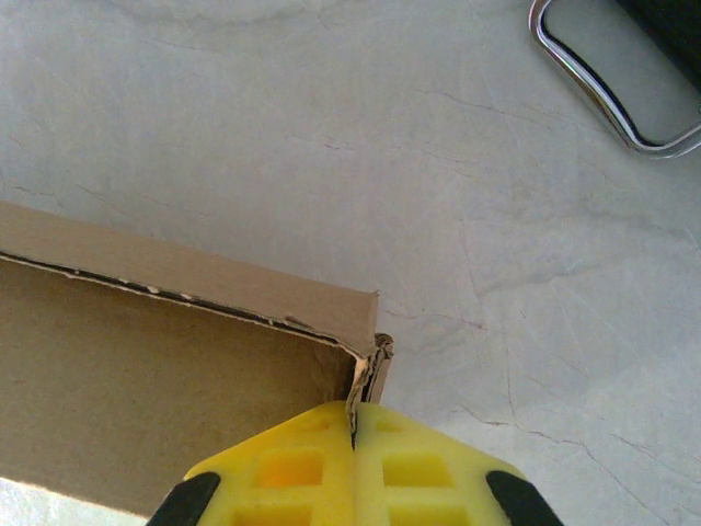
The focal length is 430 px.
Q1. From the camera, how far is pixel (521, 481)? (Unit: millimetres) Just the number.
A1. 62

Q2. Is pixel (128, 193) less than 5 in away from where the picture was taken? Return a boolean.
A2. false

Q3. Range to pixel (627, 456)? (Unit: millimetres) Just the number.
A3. 226

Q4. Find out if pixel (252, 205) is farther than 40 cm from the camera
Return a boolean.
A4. false

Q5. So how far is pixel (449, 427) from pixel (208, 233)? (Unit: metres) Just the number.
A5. 0.175

